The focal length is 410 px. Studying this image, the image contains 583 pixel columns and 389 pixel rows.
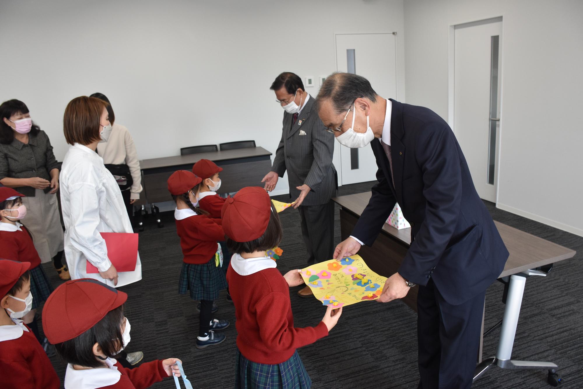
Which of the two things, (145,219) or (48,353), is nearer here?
(48,353)

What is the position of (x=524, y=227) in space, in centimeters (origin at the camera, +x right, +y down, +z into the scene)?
(246, 35, 437)

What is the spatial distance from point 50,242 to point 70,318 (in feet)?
9.44

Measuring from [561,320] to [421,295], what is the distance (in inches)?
64.1

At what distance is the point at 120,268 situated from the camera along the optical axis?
7.18 feet

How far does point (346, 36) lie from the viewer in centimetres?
615

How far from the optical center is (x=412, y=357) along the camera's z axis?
2469mm

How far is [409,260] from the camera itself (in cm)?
148

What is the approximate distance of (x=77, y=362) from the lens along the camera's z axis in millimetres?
1210

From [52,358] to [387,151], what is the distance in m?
2.59

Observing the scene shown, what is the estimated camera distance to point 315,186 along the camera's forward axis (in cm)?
283

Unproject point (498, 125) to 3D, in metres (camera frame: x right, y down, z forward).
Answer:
(2.48, -0.83, 4.95)

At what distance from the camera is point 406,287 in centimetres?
150

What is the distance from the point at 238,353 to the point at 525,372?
164cm

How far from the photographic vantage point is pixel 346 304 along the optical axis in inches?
58.5

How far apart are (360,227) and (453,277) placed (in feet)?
1.75

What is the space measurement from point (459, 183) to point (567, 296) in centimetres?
226

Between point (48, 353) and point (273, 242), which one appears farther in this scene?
point (48, 353)

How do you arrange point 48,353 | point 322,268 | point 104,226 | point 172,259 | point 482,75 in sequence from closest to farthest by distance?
point 322,268, point 104,226, point 48,353, point 172,259, point 482,75

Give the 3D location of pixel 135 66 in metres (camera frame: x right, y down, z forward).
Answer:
(-2.07, -1.70, 5.50)

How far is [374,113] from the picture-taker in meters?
1.54

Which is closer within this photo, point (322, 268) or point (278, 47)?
point (322, 268)

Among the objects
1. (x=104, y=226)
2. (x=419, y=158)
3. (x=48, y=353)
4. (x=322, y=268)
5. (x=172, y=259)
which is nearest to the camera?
(x=419, y=158)
